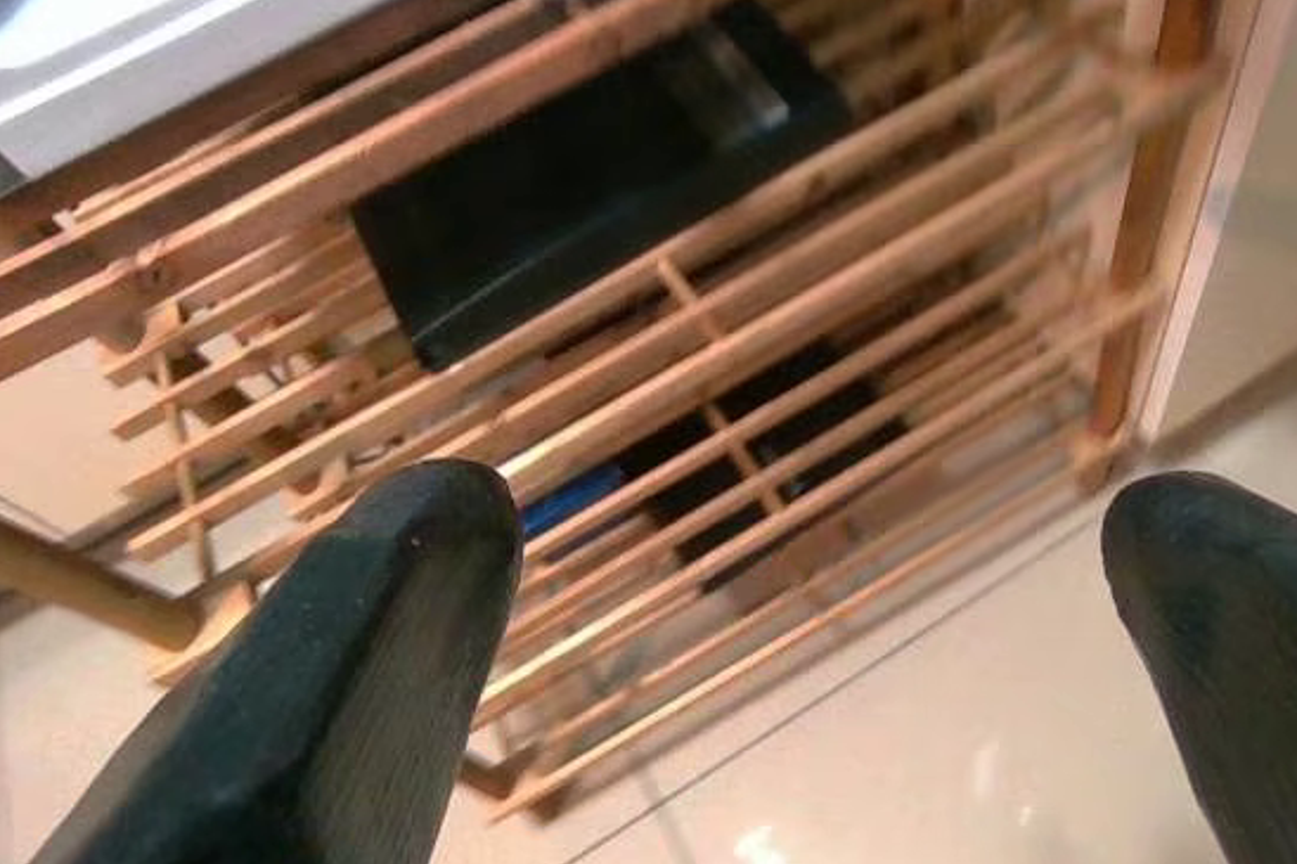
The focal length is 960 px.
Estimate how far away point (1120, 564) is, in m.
0.099
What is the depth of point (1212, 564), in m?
0.081
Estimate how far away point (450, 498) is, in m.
0.087
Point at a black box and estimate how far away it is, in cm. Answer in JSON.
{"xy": [581, 173], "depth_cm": 47.1}
